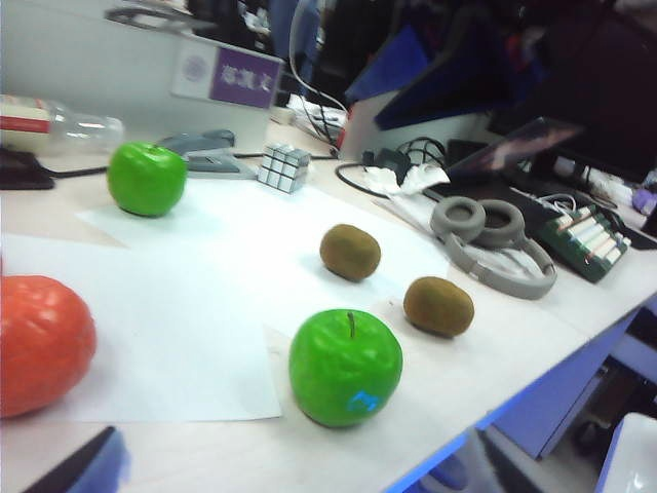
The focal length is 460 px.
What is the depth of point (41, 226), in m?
0.440
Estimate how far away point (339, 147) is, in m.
1.055
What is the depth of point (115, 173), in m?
0.488
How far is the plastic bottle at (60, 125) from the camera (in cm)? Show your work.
Physical size ≈ 5.9 cm
Endpoints: (56, 153), (63, 106)
Apparent size = √((63 - 56)² + (153 - 106)²) = 48 px
Depth = focal length · physical size / apparent size = 460 · 5.9 / 48 = 56.5 cm
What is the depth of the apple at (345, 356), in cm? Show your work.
Physical size ≈ 7.8 cm
Endpoints: (345, 309), (345, 425)
Apparent size = 425 - 309 = 116 px
Depth = focal length · physical size / apparent size = 460 · 7.8 / 116 = 30.9 cm
